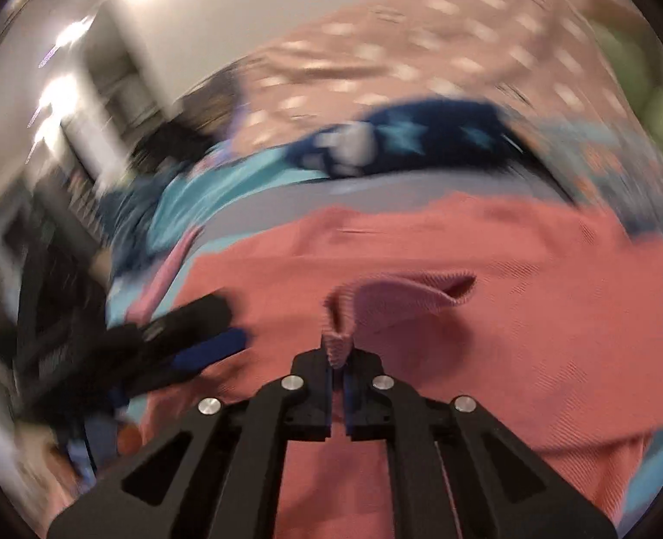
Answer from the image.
What is the depth value of pixel (185,76)? Answer in a sentence. -> Seen from the camera, pixel (185,76) lies at a depth of 105.4 centimeters.
Camera distance of pixel (274,335)? Answer in a sentence. -> Looking through the camera, pixel (274,335) is about 17.6 centimeters away.
Give me the depth of pixel (288,255). Answer in a sentence. -> Pixel (288,255) is at a depth of 22.7 centimeters.
Which sits closer to the camera, pixel (397,155) or pixel (190,118), in this frame? Answer in a sentence. -> Of pixel (397,155) and pixel (190,118), the lower depth value goes to pixel (397,155).
is pixel (467,196) more distant from the lens than pixel (384,49)
Return a boolean. -> false
